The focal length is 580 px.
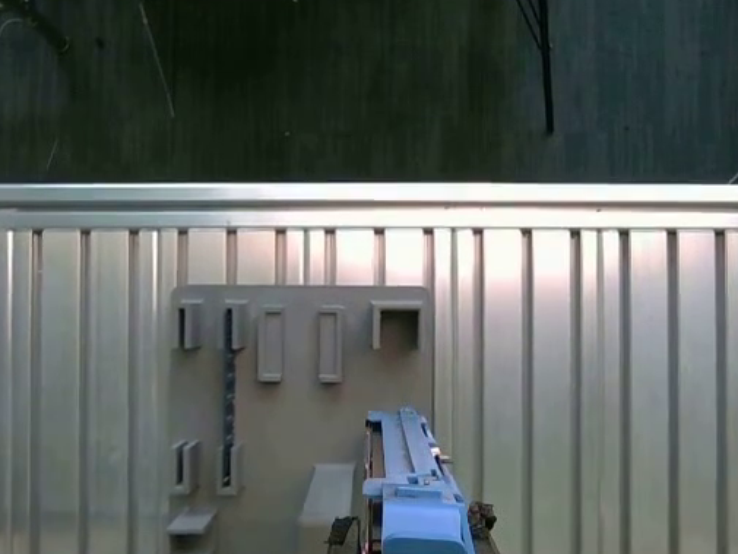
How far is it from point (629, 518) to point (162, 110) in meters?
1.230

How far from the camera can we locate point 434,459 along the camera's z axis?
0.565ft

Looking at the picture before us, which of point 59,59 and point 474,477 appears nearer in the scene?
point 474,477

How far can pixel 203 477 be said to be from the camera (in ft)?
1.469

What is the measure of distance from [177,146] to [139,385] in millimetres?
959

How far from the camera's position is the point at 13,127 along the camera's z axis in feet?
4.304

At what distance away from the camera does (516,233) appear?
468 mm

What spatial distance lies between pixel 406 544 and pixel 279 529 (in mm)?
371

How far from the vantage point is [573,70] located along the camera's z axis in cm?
131.4

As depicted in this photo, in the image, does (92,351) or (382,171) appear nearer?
(92,351)

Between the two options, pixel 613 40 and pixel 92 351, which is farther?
pixel 613 40

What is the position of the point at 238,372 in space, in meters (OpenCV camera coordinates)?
(-0.102, 0.075, 0.452)

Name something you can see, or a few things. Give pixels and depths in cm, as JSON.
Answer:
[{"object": "disk", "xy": [409, 507], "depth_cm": 12.6}]

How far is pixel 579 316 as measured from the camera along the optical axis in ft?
1.524

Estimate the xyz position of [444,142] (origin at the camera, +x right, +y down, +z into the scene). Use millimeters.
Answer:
(170, -299, 1301)

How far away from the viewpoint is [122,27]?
1.325m

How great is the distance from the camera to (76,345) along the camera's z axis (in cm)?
46.3

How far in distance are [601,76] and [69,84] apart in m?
1.202
